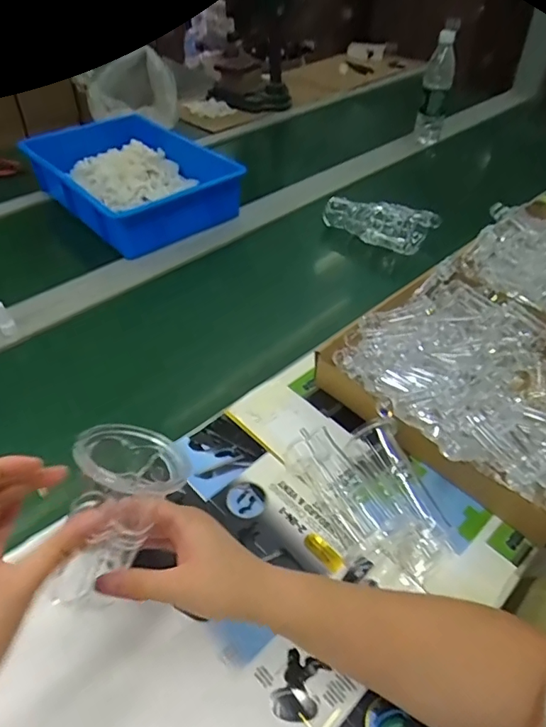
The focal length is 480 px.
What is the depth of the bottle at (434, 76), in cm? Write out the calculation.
Edge pixels: (448, 23), (423, 145)
True span ≈ 30.1 cm
Span in pixels = √((448 - 423)² + (145 - 23)²) = 125 px
Depth = focal length × true span / span in pixels = 480 × 30.1 / 125 = 115.6 cm
